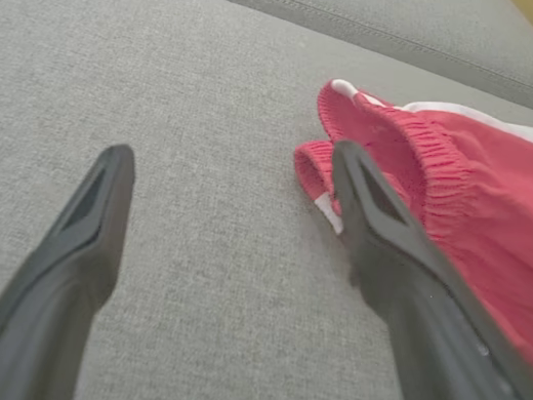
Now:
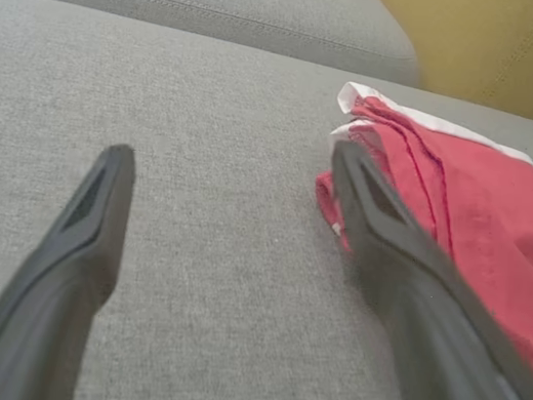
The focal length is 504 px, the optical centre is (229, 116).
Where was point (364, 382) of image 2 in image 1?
out of view
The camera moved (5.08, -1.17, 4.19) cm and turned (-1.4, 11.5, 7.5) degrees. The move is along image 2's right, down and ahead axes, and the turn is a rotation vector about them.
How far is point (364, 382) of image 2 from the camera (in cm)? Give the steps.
In image 1: out of view, so can't triangulate
Estimated depth ~ 18.7 cm
